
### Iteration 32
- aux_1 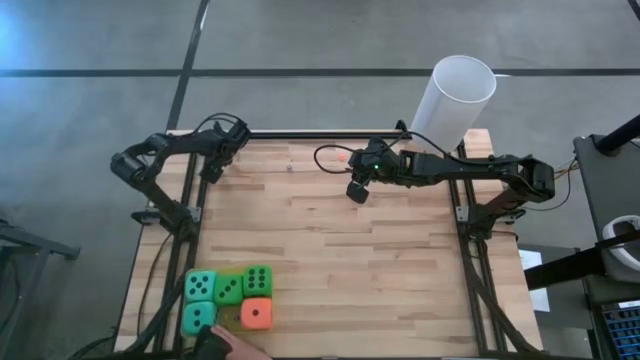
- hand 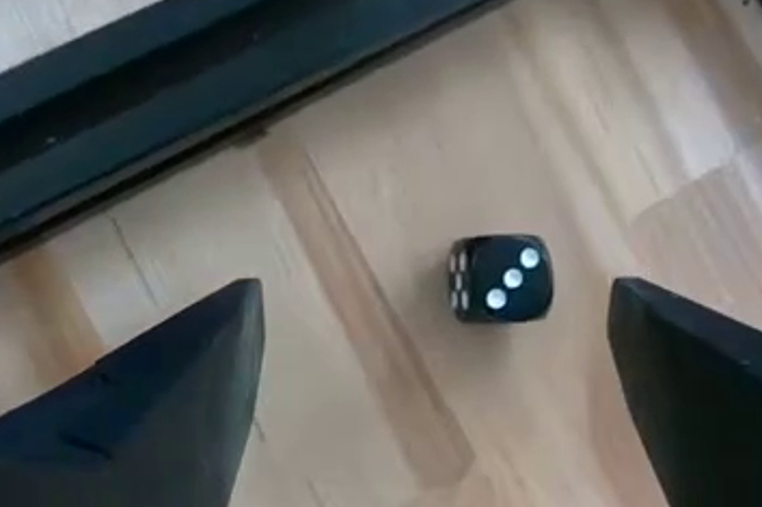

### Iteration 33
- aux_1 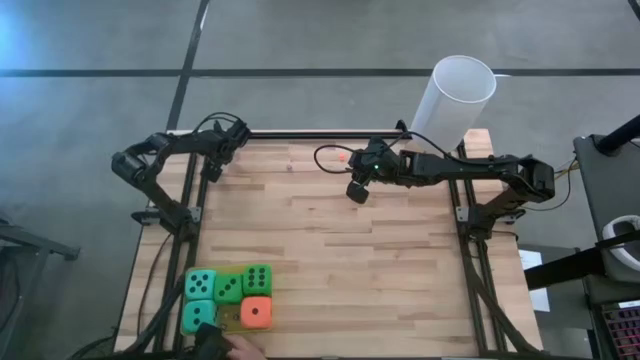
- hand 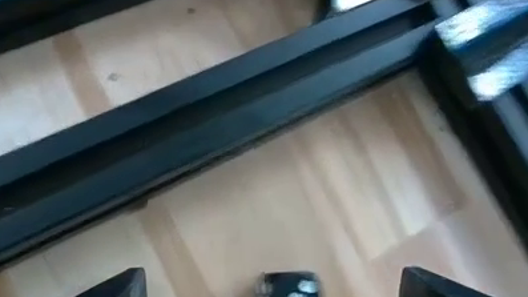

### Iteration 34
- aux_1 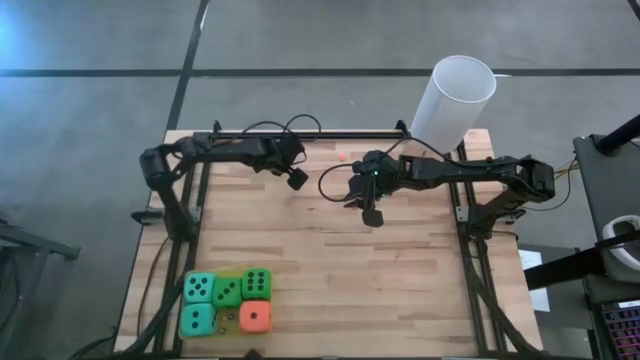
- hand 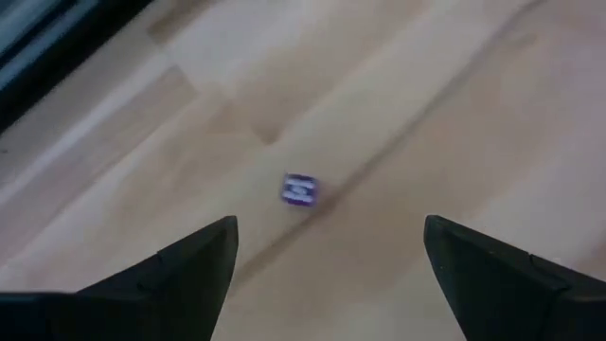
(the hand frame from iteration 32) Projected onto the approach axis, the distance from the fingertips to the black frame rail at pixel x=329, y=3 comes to 1.5 centimetres.
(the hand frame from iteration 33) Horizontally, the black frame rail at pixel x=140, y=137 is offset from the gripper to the left.
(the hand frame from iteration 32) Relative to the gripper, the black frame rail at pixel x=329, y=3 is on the left.
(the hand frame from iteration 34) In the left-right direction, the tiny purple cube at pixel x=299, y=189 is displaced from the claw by 1.3 centimetres left.
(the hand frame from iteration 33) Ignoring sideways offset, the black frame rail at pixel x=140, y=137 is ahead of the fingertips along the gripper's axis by 0.8 centimetres.
